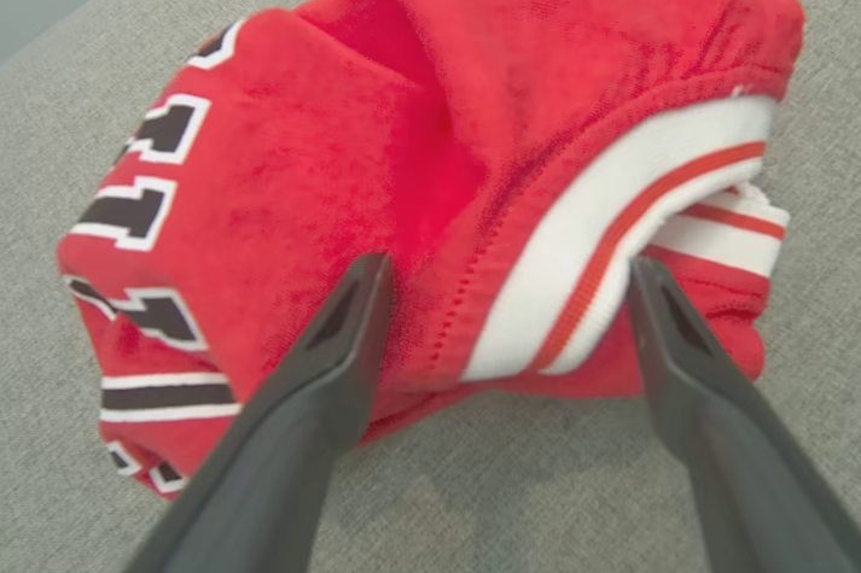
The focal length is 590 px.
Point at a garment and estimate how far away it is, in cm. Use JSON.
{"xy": [489, 120], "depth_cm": 9.8}
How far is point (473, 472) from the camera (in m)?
0.15
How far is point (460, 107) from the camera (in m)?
0.10
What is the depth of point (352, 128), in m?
0.11
